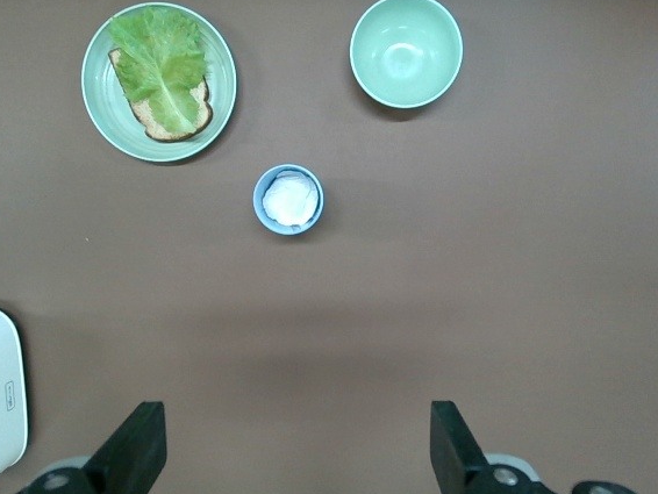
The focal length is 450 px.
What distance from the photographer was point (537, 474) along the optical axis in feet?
2.11

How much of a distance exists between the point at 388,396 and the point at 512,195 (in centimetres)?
32.5

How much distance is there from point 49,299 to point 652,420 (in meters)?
0.86

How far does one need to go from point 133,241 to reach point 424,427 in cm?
48.3

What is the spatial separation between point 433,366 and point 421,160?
0.28m

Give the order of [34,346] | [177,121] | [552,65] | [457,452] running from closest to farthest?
1. [457,452]
2. [177,121]
3. [552,65]
4. [34,346]

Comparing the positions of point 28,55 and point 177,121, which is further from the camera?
point 28,55

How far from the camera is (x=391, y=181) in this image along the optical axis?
60.5 cm

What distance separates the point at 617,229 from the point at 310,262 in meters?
0.42

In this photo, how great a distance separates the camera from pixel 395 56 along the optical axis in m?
0.58

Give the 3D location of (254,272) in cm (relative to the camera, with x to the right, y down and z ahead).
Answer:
(-10.3, 3.5, 61.9)

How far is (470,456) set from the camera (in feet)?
0.38

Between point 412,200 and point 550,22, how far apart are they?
11.56 inches

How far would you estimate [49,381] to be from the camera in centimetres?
63.8

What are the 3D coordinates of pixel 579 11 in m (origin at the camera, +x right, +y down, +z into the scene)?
(0.328, -0.309, 0.581)

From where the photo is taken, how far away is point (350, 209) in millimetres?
609

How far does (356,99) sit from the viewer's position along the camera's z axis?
595 millimetres

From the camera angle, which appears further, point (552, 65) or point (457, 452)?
point (552, 65)

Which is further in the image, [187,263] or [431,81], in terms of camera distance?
[187,263]

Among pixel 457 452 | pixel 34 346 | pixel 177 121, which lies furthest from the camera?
pixel 34 346

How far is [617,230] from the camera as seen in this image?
1.995 feet

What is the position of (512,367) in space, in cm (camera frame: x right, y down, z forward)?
(25.5, 16.8, 62.8)

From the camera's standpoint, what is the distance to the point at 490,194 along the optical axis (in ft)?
1.99
